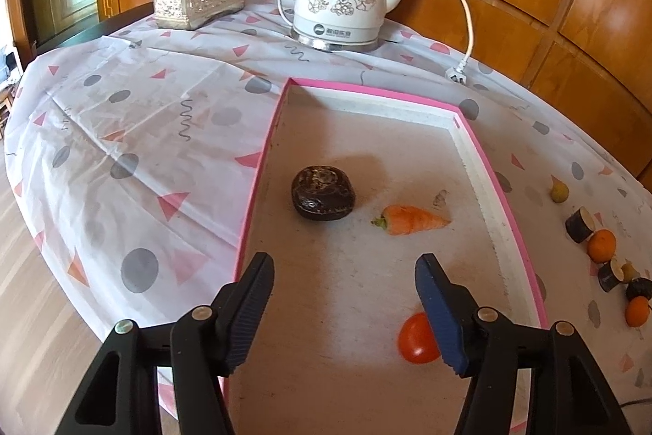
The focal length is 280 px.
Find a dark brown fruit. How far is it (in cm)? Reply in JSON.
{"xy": [323, 195], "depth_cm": 17.5}
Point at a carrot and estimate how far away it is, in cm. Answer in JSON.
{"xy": [400, 220], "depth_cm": 18.0}
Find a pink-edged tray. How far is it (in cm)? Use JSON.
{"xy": [323, 384], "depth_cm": 12.0}
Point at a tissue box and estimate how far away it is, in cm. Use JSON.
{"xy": [189, 1], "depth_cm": 35.7}
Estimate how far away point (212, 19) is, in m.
0.431
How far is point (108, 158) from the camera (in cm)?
18.6
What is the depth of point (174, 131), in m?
0.224
